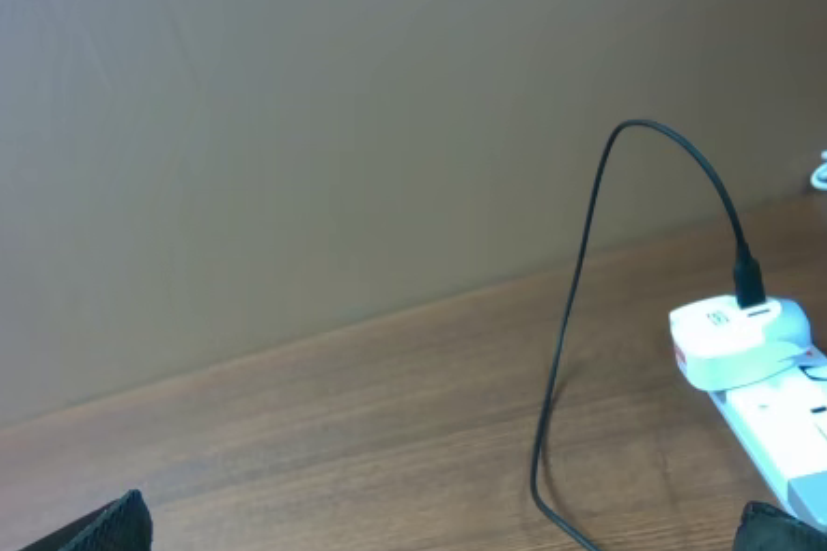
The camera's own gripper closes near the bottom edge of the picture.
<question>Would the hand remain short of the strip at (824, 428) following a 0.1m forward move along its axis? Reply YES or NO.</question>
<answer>YES</answer>
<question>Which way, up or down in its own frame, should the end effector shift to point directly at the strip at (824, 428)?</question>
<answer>down</answer>
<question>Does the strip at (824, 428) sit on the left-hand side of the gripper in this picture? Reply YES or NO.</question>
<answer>NO</answer>
